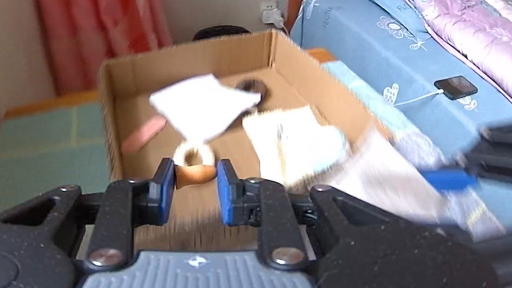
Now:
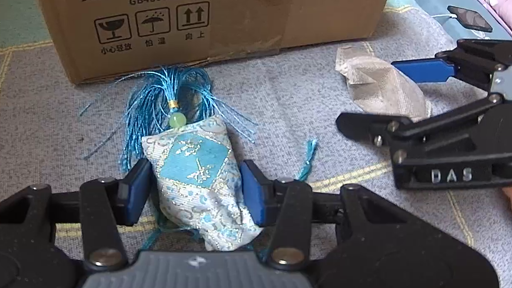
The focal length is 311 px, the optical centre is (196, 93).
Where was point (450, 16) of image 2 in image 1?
[437, 93]
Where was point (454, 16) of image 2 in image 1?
[441, 91]
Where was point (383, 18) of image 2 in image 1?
hidden
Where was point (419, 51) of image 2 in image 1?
hidden
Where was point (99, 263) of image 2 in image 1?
on the gripper
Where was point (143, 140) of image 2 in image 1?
out of view
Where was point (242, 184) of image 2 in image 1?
out of view
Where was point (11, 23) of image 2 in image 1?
hidden
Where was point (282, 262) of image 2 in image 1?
on the gripper
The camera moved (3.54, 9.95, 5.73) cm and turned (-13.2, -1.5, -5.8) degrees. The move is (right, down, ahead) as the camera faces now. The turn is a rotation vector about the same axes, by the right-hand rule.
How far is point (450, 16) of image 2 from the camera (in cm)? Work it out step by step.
In image 1: (437, 93)
Lens distortion: too large to triangulate
Depth ≈ 51.0 cm
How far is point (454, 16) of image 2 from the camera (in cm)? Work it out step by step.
In image 1: (441, 91)
Lens distortion: too large to triangulate
Depth ≈ 50.7 cm
